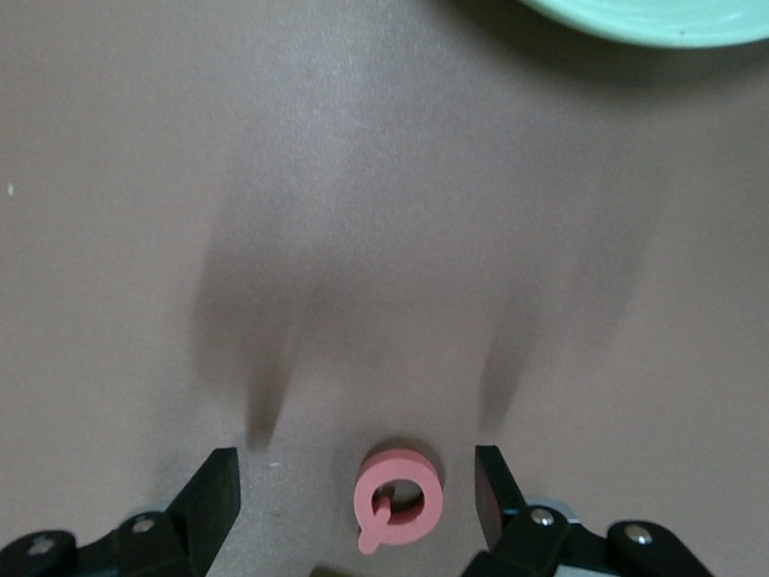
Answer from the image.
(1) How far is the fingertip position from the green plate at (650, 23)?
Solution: 16.9 cm
